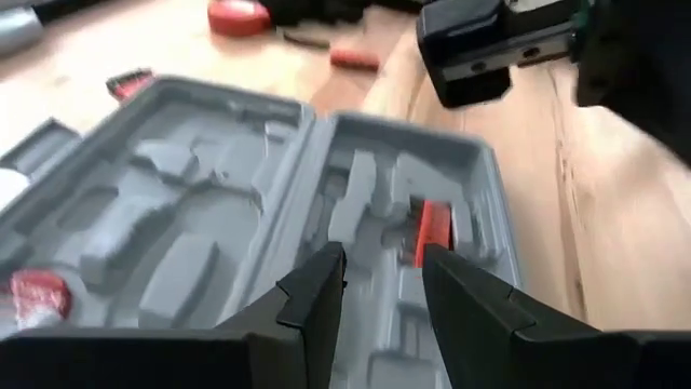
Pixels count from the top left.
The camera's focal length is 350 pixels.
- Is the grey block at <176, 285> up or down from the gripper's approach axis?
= down
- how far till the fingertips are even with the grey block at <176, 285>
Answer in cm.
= 5.0
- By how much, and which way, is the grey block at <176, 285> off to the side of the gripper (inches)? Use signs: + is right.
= -3.7
